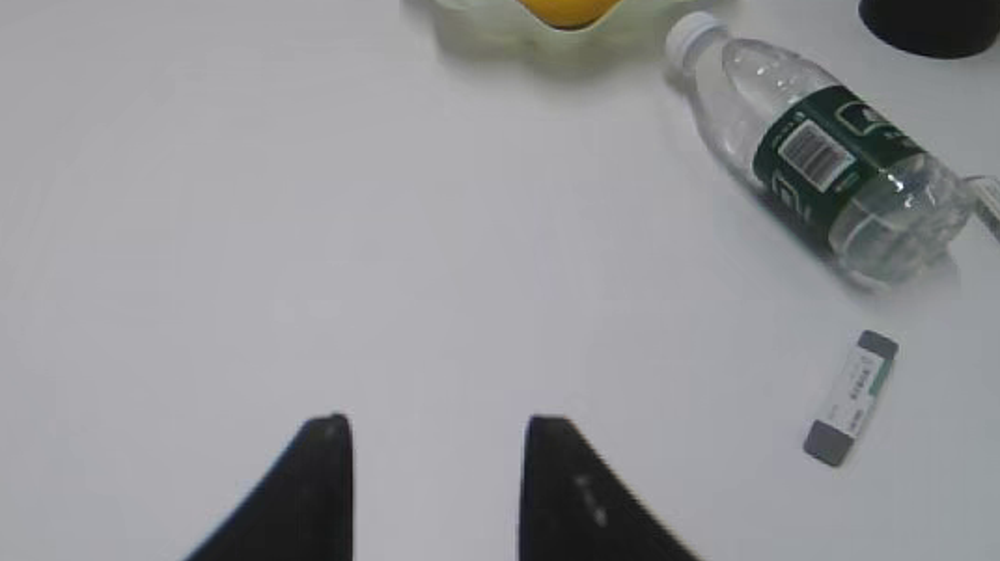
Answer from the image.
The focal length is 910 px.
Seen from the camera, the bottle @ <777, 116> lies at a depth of 44 cm.
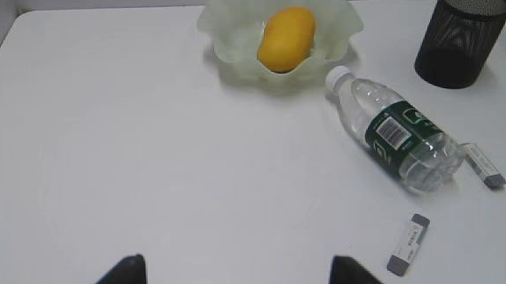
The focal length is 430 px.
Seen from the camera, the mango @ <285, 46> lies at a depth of 54 cm.
